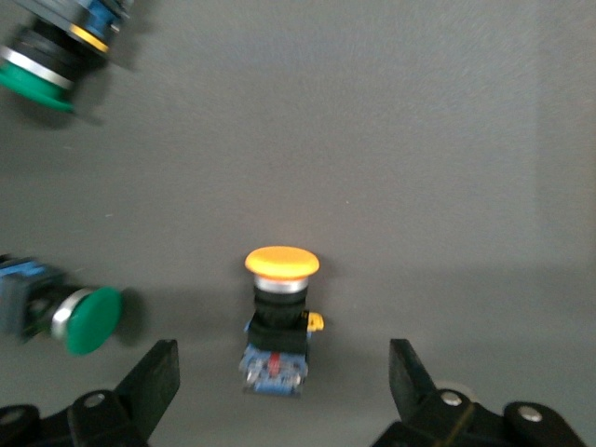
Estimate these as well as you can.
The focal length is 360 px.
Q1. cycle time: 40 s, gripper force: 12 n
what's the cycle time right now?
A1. 40 s

Q2. How much more distant than the yellow button at (278, 318) is the point at (65, 399)?
A2. Approximately 0.043 m.

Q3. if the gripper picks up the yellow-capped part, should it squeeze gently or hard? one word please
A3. gently

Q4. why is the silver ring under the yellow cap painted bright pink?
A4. it isn't pink, the ring under the yellow cap is plain silver.

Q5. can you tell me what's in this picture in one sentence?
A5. a robot gripper's two black fingers are at the bottom edge, over a grey surface with a yellow push button and two green ones lying on it.

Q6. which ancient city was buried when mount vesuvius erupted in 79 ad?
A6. pompeii was buried by that eruption, along with nearby towns like herculaneum.

